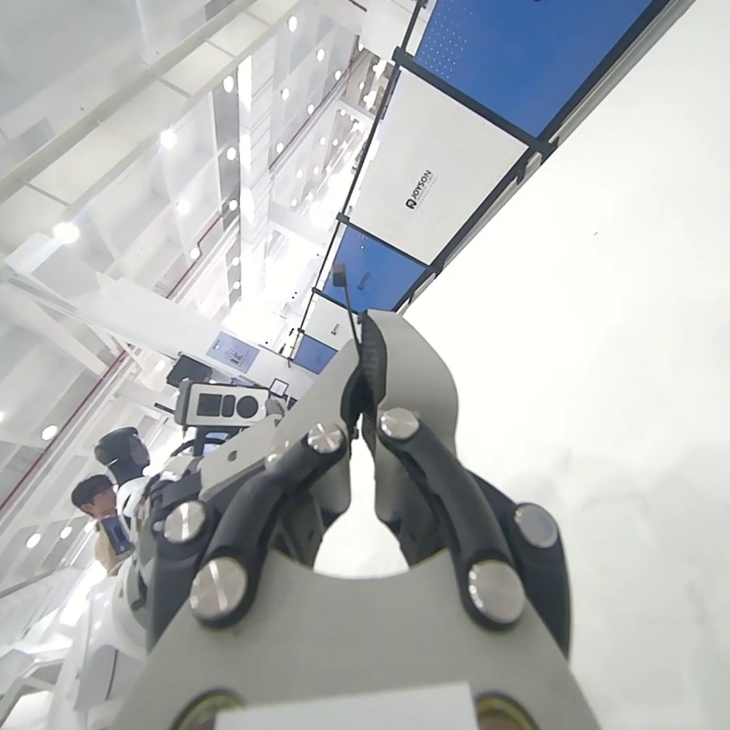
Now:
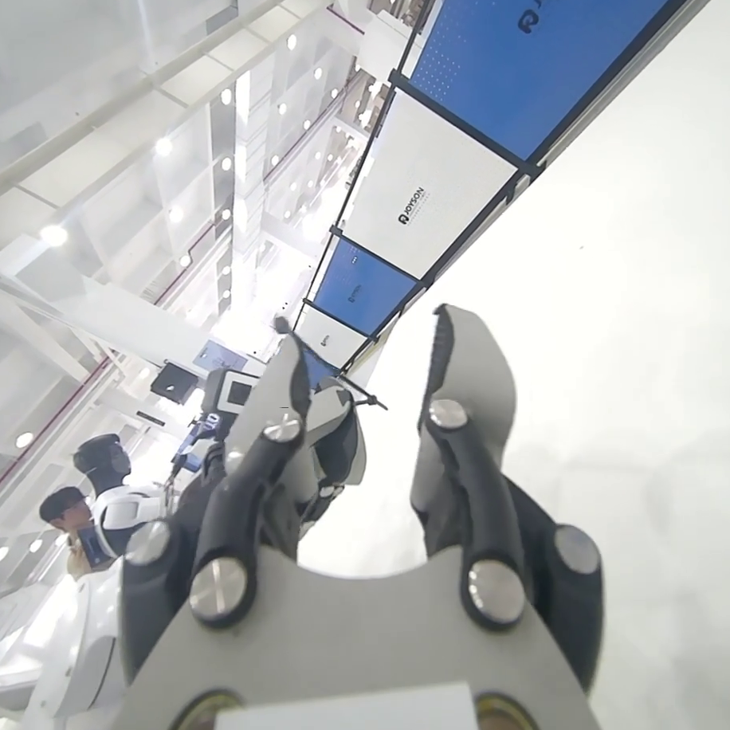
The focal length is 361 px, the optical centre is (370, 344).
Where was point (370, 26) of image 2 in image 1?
[372, 2]
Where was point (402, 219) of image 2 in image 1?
[409, 204]
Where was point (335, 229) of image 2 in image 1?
[341, 216]
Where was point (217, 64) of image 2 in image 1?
[218, 50]
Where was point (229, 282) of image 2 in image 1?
[238, 273]
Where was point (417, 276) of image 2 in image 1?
[427, 262]
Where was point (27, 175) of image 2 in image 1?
[37, 173]
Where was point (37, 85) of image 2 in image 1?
[41, 82]
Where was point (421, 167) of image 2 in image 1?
[429, 149]
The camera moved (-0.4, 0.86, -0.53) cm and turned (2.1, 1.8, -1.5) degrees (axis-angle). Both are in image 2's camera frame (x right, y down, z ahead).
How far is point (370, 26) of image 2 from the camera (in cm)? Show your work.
Same point in image 1: (372, 2)
Lens distortion: small
Corrected for the turn = (372, 2) rotated by (-2.1, -1.8, 1.5) degrees = (369, 26)
Shift in x = 369 - 370 = -1 px, too small to triangulate
Depth ≈ 802.1 cm
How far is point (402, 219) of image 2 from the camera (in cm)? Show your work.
Same point in image 1: (409, 204)
Lens distortion: small
Corrected for the turn = (409, 204) rotated by (-2.1, -1.8, 1.5) degrees = (401, 220)
Shift in x = 401 - 402 = -1 px, too small to triangulate
Depth ≈ 297.4 cm
